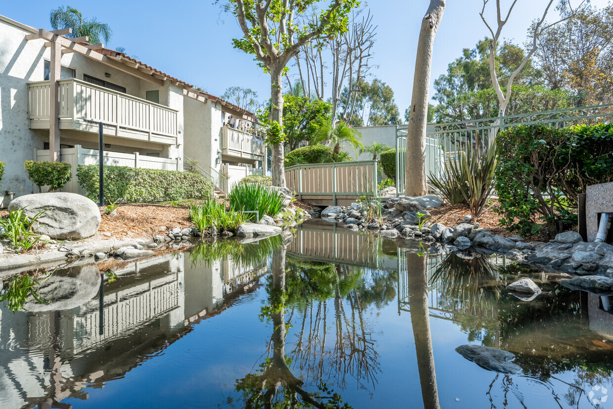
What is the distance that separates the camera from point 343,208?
1308 cm

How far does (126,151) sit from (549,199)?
1497 centimetres

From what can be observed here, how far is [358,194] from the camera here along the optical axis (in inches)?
515

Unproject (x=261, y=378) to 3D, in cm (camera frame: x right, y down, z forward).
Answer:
(-25, 98, 207)

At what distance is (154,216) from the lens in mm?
8641

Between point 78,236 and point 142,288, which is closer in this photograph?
point 142,288

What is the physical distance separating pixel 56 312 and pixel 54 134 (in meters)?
10.2

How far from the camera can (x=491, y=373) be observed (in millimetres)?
2135

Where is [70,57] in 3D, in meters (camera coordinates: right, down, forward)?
(-8.34, -5.20, 12.96)

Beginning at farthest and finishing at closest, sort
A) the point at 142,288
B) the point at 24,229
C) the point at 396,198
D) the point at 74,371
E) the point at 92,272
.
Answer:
the point at 396,198
the point at 24,229
the point at 92,272
the point at 142,288
the point at 74,371

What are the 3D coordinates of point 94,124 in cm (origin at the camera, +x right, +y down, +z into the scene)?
(-703, -266, 1217)

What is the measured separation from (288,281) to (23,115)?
38.2 ft

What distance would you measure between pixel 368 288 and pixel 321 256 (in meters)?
1.97

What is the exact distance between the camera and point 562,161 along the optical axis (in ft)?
19.0

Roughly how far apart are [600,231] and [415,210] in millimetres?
4846

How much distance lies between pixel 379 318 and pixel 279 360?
1078 millimetres

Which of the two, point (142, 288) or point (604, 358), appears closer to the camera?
point (604, 358)

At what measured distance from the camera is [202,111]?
1850cm

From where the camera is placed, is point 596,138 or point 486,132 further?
point 486,132

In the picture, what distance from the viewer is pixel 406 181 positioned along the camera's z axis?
34.3 feet

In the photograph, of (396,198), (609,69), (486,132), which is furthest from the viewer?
(609,69)

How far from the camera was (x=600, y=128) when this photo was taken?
5.42 meters

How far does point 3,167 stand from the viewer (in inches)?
365
